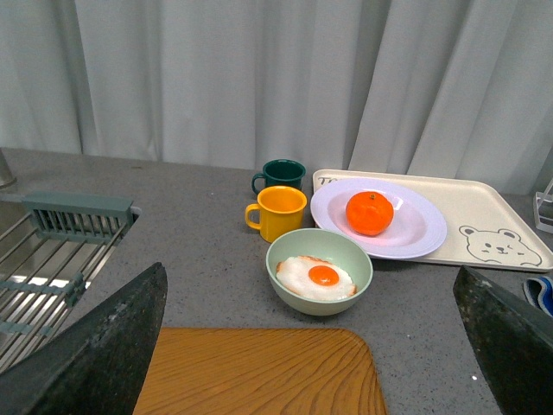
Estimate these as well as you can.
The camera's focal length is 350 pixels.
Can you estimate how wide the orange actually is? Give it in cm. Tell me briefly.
7.6 cm or so.
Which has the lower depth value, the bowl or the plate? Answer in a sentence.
I'd say the bowl.
